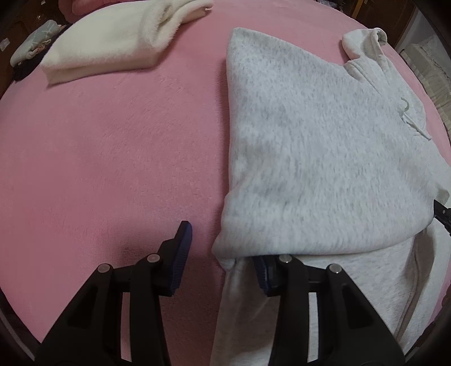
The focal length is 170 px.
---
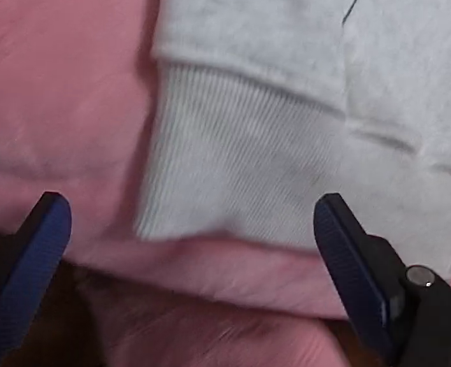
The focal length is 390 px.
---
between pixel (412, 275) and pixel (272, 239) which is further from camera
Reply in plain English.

Pixel (272, 239) is the farther one.

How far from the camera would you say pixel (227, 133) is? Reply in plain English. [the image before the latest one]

Approximately 151 mm.

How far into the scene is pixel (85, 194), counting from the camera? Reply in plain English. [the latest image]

That's 159 mm.

